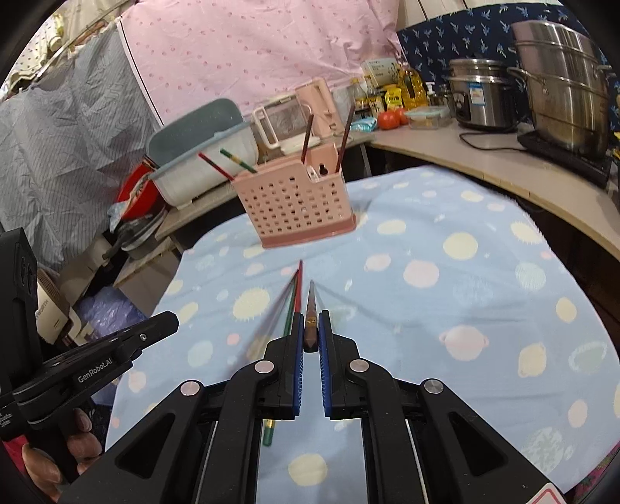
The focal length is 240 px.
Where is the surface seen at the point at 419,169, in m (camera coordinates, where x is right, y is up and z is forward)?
(0.278, 0.236, 0.543)

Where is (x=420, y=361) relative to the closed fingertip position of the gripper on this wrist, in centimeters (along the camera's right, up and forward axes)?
(10.2, -5.9, 6.9)

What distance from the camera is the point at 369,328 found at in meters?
0.249

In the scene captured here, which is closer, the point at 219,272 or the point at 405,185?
the point at 219,272

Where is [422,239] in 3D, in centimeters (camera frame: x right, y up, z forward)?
(16.4, 3.2, 32.9)

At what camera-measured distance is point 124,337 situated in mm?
109

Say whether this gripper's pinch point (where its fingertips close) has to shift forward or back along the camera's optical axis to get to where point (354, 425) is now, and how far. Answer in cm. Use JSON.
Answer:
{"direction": "forward", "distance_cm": 4.2}

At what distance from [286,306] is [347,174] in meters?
0.782

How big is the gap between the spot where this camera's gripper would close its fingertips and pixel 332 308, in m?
0.165

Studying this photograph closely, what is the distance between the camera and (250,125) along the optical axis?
2.472 ft

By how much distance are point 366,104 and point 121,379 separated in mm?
1313

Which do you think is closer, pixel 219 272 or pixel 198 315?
pixel 198 315

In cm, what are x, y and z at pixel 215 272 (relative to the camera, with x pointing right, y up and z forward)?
(-19.2, -2.3, 45.0)

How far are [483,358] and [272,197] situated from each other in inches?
14.68

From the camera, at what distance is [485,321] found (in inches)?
7.78

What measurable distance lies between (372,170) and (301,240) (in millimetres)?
604

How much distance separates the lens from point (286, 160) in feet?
1.326

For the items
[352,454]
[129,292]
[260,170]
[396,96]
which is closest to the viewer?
[352,454]

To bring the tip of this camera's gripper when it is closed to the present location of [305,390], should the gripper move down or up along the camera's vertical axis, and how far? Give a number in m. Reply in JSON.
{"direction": "down", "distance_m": 0.092}

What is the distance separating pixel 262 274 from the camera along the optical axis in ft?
1.291

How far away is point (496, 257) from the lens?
0.250m

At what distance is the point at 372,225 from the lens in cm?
40.2

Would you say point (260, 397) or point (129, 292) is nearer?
point (260, 397)

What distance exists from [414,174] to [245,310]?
0.485m

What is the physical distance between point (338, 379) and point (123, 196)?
3.947ft

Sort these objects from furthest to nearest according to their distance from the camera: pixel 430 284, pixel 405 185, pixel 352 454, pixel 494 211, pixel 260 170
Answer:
pixel 405 185, pixel 260 170, pixel 494 211, pixel 430 284, pixel 352 454

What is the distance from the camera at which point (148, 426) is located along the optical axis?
4.2 cm
